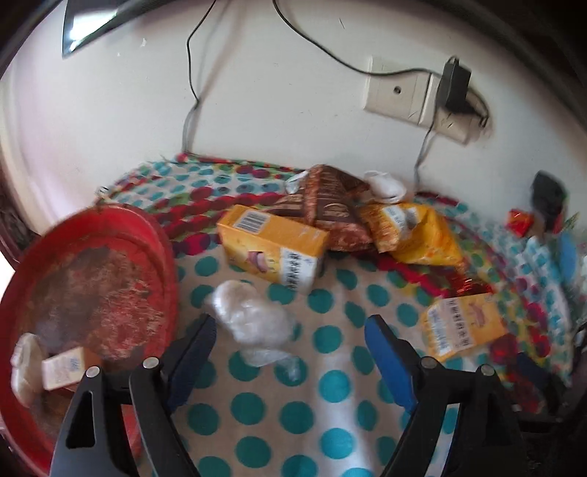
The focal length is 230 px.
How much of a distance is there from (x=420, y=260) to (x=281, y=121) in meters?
0.265

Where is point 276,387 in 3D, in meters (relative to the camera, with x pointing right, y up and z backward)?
(-0.009, -0.094, -0.136)

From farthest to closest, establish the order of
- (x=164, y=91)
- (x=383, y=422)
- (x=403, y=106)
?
(x=164, y=91), (x=403, y=106), (x=383, y=422)

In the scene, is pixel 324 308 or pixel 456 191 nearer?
pixel 324 308

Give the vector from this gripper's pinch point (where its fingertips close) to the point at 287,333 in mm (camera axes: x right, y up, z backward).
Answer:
(-2, -25, -29)

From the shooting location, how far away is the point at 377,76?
213mm

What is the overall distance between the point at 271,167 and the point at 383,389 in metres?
0.330

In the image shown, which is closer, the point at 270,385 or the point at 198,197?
the point at 270,385

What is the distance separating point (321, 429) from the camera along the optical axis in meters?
0.116

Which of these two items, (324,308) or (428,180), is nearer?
(324,308)

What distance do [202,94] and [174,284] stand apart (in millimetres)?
303

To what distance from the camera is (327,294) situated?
190 millimetres

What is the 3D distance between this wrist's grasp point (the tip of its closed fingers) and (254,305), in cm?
3.7

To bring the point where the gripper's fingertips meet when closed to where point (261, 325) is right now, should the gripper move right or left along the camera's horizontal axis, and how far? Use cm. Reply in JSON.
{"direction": "left", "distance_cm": 1.9}

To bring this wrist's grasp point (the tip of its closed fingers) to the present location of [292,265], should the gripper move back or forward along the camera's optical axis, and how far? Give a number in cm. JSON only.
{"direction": "forward", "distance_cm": 4.0}

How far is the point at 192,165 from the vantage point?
0.338 m

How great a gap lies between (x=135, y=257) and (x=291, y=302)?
0.173 metres

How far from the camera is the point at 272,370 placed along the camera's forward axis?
14.5 centimetres

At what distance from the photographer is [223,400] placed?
0.126 metres

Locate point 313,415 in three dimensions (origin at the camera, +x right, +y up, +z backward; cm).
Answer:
(1.6, -11.0, -12.3)

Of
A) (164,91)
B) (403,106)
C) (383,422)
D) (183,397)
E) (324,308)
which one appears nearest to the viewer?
(183,397)

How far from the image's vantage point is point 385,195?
23.8 centimetres

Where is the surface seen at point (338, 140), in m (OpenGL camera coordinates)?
(0.072, 0.165, -0.299)

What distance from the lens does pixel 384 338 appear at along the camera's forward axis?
0.280 feet

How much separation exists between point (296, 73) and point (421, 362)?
332 mm

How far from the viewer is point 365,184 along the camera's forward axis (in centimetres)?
24.3

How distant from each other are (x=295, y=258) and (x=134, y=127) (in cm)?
43.1
